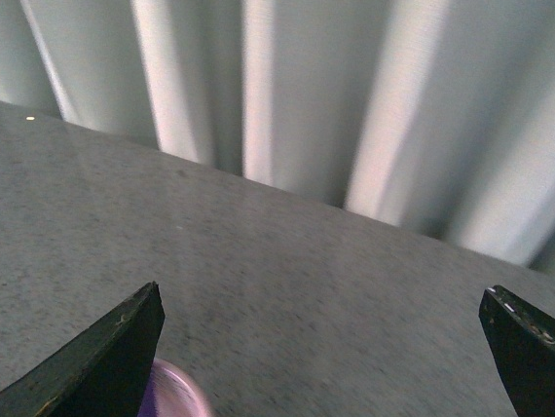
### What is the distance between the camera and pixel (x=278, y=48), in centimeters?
32.6 cm

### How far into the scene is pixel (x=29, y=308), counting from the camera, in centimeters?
30.8 cm

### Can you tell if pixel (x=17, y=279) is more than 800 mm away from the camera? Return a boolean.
false

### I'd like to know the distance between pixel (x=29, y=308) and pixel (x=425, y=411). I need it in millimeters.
309 mm

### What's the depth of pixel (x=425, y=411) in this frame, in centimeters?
26.8 cm

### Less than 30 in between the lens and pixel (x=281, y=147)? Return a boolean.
true

